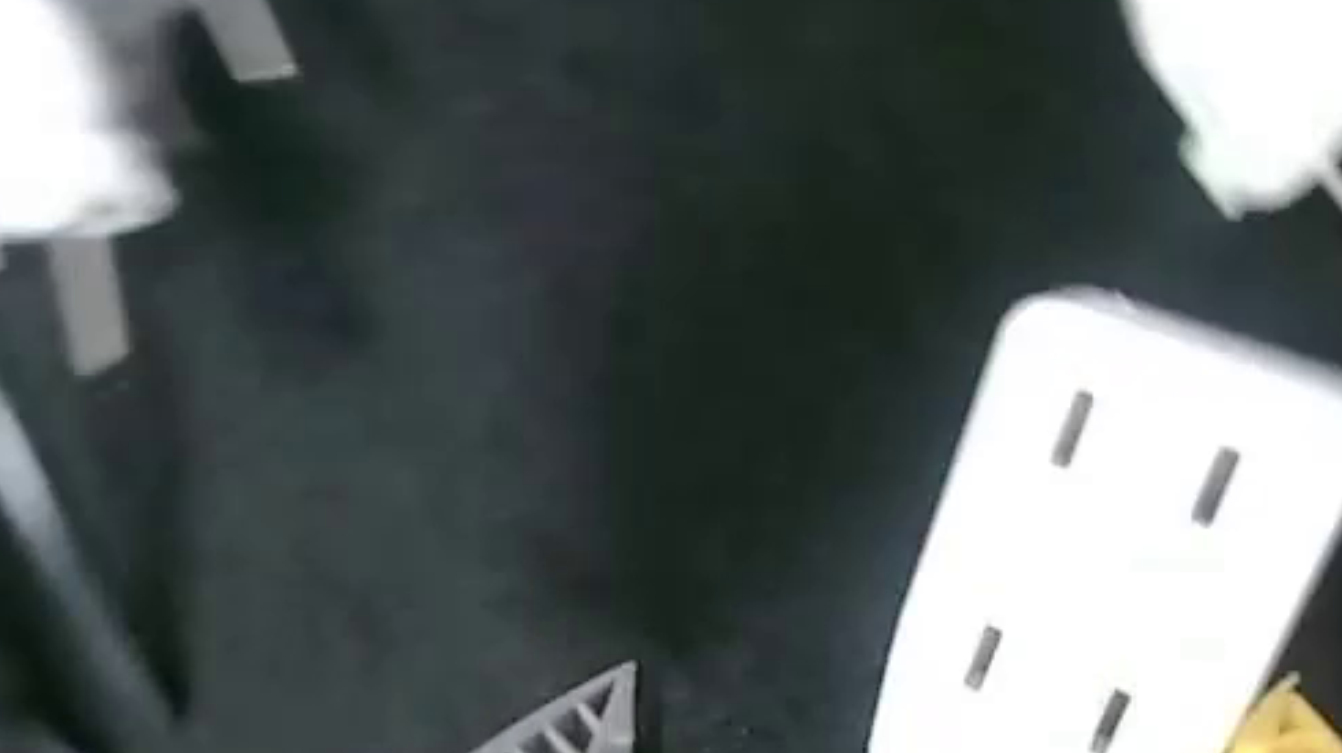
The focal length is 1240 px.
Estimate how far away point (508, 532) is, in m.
0.139
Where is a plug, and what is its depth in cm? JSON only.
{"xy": [1291, 9], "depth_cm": 11.0}
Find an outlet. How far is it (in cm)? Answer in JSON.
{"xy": [1127, 595], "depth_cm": 11.8}
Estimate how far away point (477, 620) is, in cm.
14.2
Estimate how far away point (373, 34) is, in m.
0.127
